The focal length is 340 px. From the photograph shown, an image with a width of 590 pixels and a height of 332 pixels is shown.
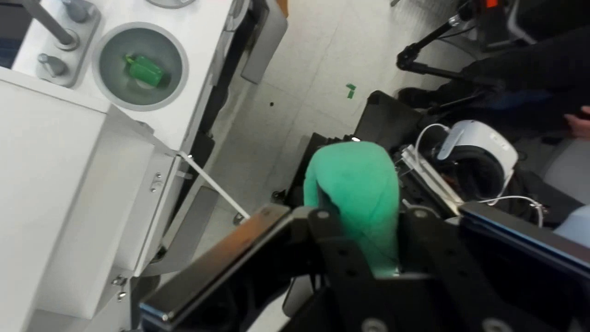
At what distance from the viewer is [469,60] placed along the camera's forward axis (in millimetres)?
1840

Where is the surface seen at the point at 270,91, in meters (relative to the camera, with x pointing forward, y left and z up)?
(1.587, 0.118, 0.352)

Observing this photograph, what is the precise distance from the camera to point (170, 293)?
0.286 feet

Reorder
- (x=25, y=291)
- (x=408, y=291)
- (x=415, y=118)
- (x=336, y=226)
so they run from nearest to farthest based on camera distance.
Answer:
1. (x=408, y=291)
2. (x=336, y=226)
3. (x=25, y=291)
4. (x=415, y=118)

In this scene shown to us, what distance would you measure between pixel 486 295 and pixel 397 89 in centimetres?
176.0

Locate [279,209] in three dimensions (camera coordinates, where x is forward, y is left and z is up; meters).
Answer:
(0.128, 0.006, -0.016)

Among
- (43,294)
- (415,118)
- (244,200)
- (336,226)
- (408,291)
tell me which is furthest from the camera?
(244,200)

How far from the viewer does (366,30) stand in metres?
1.70

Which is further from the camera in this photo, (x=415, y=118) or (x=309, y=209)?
(x=415, y=118)

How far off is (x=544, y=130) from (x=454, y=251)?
1174 millimetres

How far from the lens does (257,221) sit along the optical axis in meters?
0.12

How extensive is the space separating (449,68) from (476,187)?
120.2 centimetres

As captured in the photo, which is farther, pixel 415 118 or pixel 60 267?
pixel 415 118

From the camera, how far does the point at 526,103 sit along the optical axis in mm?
1044

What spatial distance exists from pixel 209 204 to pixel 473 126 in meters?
0.66

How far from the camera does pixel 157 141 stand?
46.7 centimetres

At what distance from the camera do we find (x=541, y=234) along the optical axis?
0.11 m

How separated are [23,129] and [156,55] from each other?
17.90 inches

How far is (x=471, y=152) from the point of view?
0.75m

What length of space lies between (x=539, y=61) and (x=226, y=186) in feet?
4.00

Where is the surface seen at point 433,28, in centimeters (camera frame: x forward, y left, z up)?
(178.4, -72.7, 73.1)

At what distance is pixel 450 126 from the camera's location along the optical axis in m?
0.88

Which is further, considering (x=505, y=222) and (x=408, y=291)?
(x=505, y=222)
